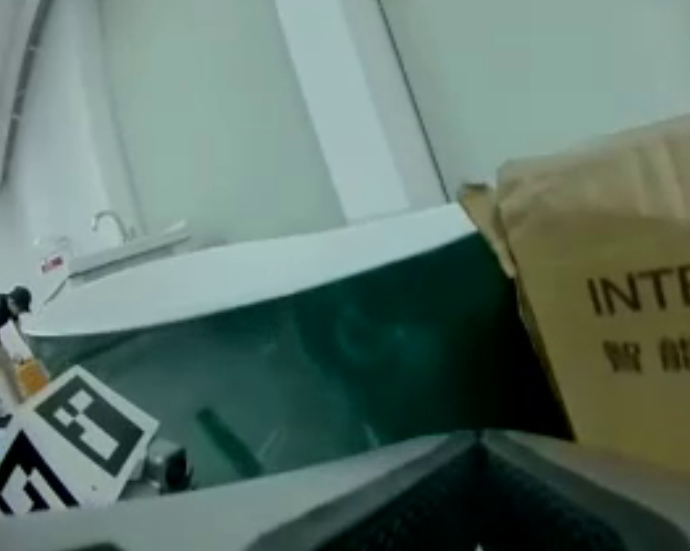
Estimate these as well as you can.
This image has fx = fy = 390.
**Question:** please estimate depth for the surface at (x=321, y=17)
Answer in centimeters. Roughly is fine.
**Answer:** Approximately 90 centimeters

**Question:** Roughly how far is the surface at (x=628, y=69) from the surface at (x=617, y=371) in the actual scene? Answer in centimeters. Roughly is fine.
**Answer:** Approximately 83 centimeters

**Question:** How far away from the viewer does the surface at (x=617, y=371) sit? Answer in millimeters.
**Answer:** Approximately 149 millimeters

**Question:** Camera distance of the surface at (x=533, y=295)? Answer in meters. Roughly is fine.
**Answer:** Approximately 0.17 meters

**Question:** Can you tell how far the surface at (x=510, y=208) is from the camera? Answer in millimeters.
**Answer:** Approximately 160 millimeters

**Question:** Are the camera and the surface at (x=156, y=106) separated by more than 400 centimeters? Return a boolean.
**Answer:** False

